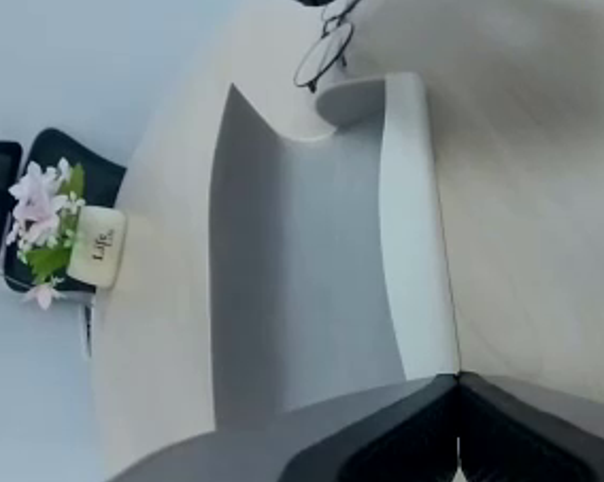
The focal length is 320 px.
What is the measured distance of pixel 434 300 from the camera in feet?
0.399

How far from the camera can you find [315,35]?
24.6 cm

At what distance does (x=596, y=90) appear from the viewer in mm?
80

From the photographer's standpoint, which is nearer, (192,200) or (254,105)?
(254,105)

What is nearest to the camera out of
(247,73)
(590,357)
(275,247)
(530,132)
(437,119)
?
(590,357)

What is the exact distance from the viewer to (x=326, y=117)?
18.2cm

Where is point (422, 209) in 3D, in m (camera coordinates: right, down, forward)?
(0.050, -0.014, 0.131)

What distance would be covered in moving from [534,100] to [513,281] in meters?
0.078

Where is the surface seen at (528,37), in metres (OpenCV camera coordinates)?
(0.096, -0.098, 0.106)

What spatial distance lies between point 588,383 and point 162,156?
0.526m

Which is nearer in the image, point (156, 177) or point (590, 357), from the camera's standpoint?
point (590, 357)

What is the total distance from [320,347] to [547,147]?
14.6 cm

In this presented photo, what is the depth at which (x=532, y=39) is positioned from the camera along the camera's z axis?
0.104 m

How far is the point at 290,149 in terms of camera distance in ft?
0.692

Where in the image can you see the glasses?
(334, 43)

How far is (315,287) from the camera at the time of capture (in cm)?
17.8

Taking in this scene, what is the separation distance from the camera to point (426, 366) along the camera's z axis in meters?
0.118

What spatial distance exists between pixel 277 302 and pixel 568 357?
0.495 ft
